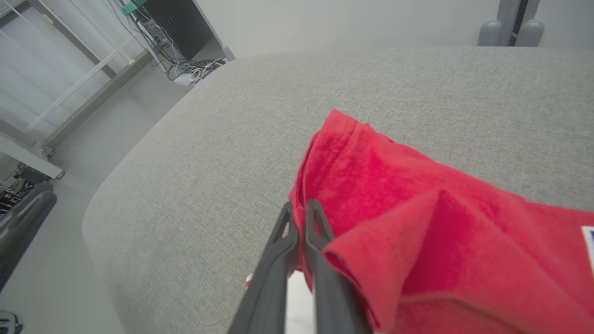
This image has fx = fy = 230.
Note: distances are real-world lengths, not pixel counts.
the spot at [193, 135]–the spot at [75, 20] distance: 239cm
depth at the spot at [106, 270]: 29cm
the spot at [553, 93] camera depth: 18cm
